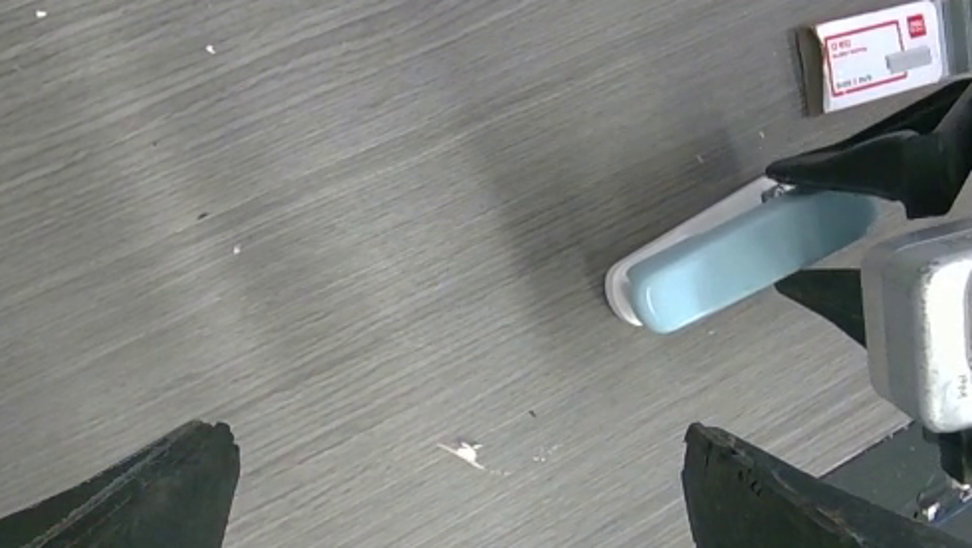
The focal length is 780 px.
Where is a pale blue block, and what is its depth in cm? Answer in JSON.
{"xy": [705, 273], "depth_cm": 30.6}
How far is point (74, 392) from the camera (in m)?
0.285
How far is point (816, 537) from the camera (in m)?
0.094
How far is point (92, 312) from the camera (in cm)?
28.3
